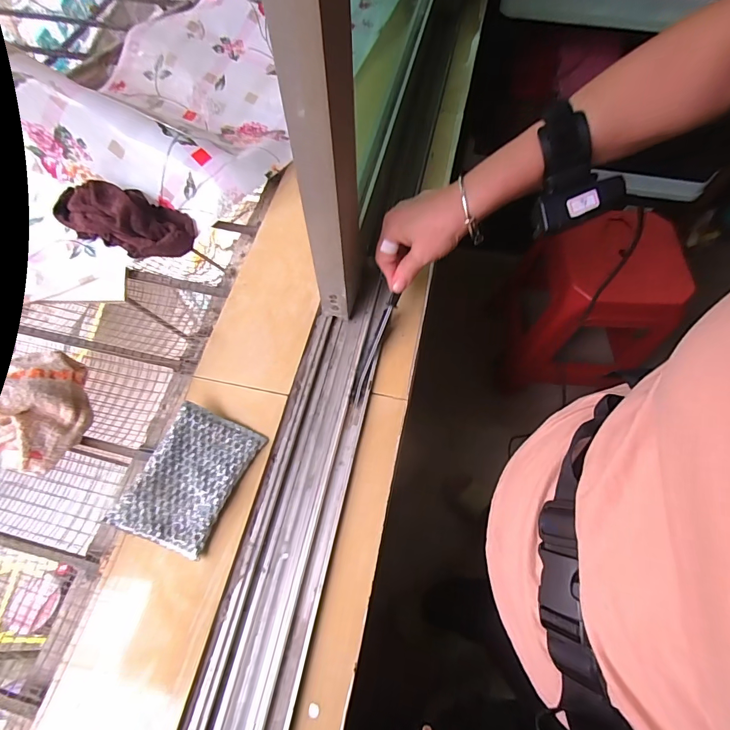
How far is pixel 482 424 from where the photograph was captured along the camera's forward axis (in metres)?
1.459

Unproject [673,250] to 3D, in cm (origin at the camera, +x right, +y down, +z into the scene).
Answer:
(69.5, -25.9, 91.3)

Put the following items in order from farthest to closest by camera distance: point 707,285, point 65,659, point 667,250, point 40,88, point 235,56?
1. point 707,285
2. point 667,250
3. point 235,56
4. point 40,88
5. point 65,659

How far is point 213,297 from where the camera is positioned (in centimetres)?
53.0

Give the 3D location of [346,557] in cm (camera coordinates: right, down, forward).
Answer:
(-1.7, 18.0, 37.8)

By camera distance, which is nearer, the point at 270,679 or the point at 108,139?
the point at 270,679

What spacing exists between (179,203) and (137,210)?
0.180 feet

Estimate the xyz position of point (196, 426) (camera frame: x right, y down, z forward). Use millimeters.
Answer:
(-173, 63, 415)

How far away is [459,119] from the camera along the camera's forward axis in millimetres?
627

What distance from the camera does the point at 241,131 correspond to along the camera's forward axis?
63.3 centimetres

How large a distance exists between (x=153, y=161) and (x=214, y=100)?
0.669 feet

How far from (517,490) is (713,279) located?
173.3 centimetres

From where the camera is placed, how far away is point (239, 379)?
0.456 m

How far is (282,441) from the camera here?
0.431m

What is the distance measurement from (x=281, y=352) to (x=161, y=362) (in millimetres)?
153

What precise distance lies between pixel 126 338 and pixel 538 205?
0.490 metres

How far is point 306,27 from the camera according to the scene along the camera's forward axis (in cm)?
21.7

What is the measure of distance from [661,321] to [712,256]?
2.983 feet

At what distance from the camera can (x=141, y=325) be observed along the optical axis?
52.5 centimetres

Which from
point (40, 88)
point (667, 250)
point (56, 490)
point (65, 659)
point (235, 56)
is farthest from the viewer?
point (667, 250)

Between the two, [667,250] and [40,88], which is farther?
[667,250]

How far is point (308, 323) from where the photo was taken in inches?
19.09

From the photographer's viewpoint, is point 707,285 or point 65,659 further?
point 707,285
